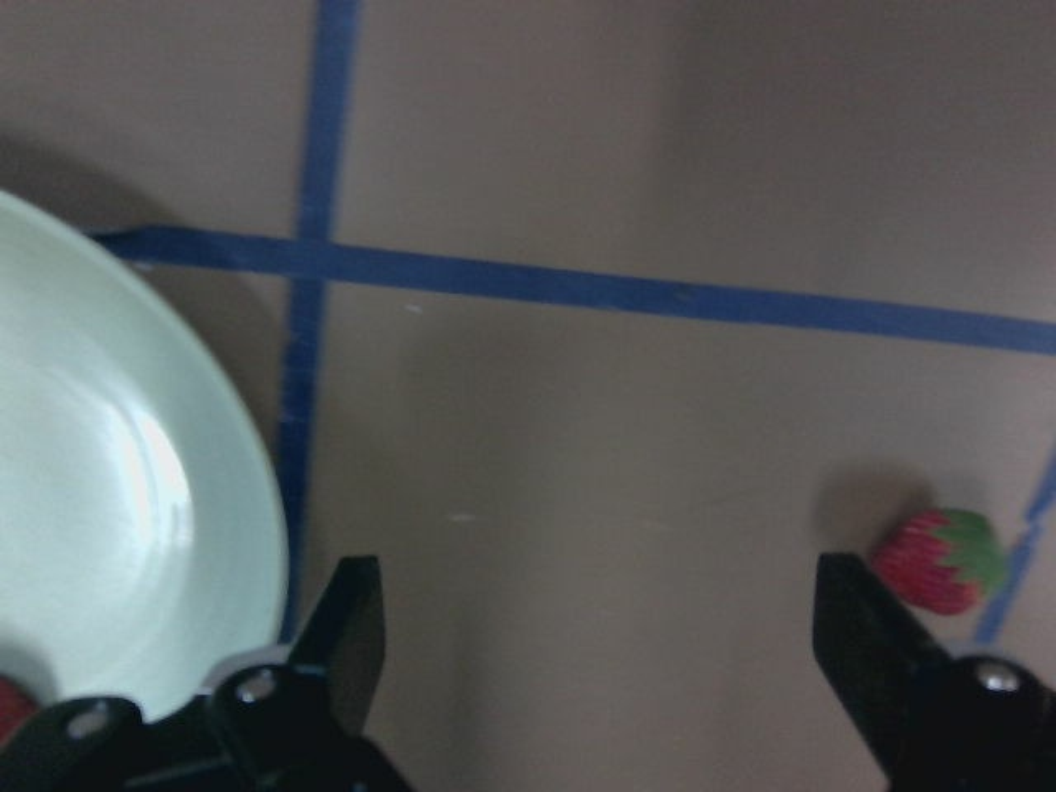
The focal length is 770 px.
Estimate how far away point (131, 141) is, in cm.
18.1
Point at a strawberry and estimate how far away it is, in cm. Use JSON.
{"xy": [941, 560], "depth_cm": 24.1}
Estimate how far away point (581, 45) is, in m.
0.185
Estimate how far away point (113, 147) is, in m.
0.181
